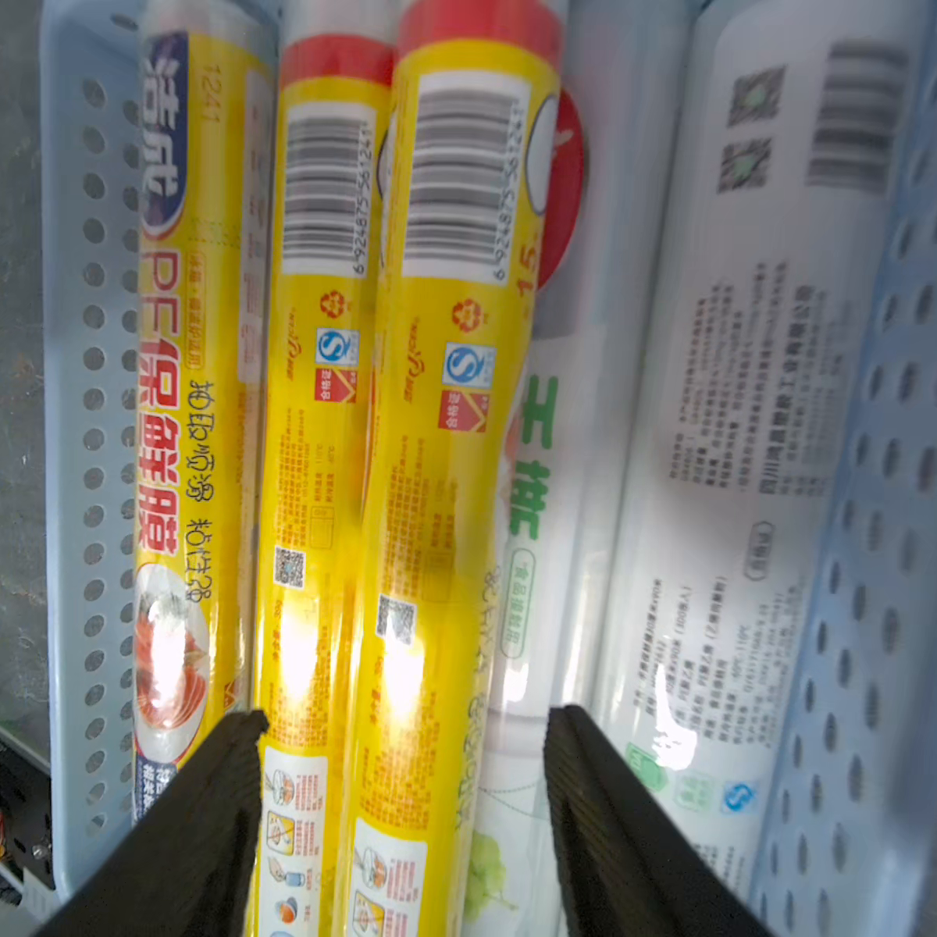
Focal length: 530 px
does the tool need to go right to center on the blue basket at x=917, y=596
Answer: Yes
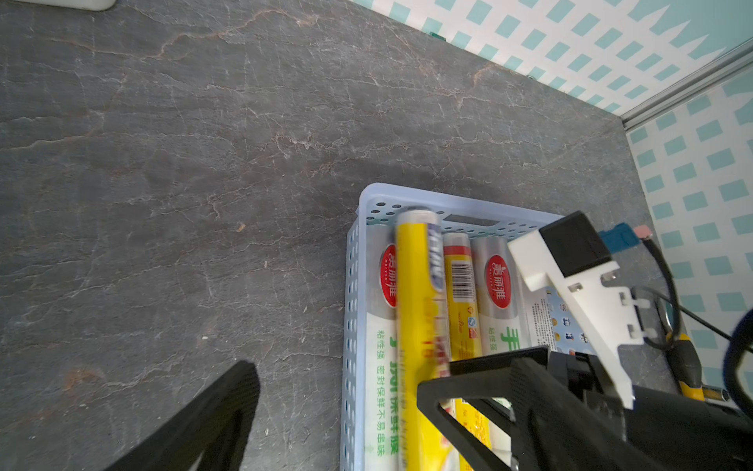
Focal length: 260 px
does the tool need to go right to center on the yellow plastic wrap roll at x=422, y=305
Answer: Yes
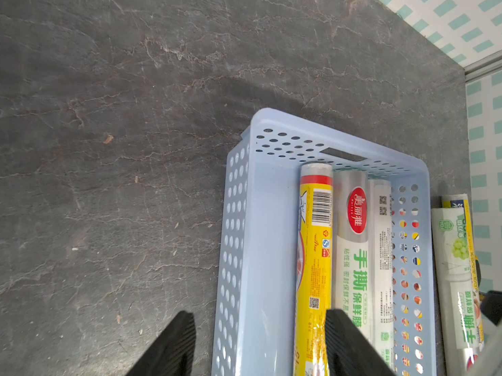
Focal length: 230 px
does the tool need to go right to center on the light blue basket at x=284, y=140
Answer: Yes
